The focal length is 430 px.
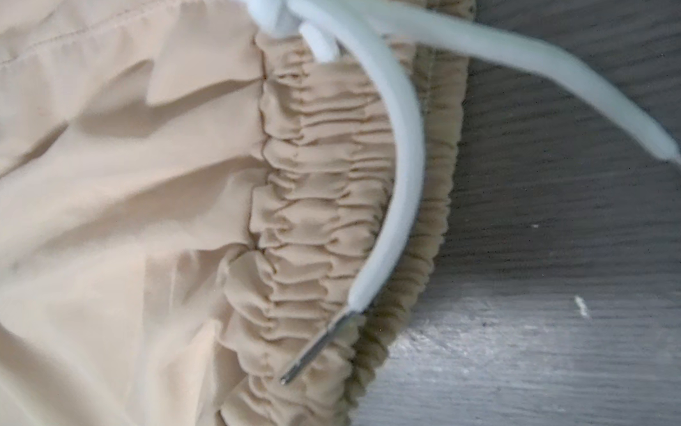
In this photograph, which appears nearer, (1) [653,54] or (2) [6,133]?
(1) [653,54]

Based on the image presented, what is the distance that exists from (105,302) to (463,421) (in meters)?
0.13

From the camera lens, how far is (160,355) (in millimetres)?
141

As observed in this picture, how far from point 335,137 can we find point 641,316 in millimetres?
91

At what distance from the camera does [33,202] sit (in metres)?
0.16

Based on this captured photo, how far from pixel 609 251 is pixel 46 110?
184mm

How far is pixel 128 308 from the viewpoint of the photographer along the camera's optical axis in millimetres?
151

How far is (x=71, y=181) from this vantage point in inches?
5.74

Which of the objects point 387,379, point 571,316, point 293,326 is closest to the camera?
point 293,326

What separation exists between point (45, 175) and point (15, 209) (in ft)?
0.09

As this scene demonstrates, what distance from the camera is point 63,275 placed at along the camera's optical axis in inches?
6.19

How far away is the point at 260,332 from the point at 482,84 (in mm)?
83

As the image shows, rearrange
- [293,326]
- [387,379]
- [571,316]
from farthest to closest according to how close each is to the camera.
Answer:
[387,379], [571,316], [293,326]

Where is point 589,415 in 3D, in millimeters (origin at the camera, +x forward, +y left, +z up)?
(126, -71, -54)

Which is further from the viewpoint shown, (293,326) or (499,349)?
(499,349)

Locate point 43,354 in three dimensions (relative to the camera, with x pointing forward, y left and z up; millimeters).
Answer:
(192, 137, -61)

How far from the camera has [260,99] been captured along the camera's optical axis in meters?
0.12

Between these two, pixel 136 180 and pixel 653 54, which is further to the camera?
pixel 136 180

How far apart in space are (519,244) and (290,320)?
0.07m

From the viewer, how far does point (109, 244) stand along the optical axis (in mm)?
143

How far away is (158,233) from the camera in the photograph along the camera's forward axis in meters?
0.13

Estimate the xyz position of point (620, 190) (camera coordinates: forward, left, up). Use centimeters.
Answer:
(11.0, -7.0, 0.5)

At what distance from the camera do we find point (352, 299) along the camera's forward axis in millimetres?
97
